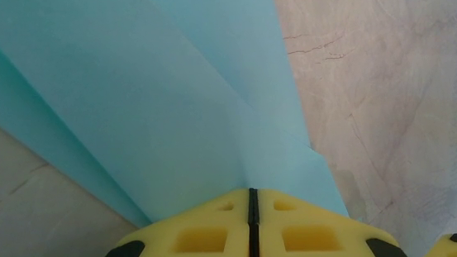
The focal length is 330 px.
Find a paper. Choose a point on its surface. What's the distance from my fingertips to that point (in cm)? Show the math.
Where the fingertips would meet: at (253, 205), depth ~ 9.3 cm
Paper: at (148, 106), depth ~ 7.3 cm
Ahead = object depth - fingertip depth = 7.3 - 9.3 = -2.0 cm
Right of the fingertips ~ -2.4 cm
Down from the fingertips ~ -3.0 cm
Straight-line distance = sqrt(ahead**2 + right**2 + down**2) = sqrt((-2.0)**2 + (-2.4)**2 + (-3.0)**2) = 4.3 cm
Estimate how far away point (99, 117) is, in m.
0.067
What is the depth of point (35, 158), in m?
0.061
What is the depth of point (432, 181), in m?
0.182
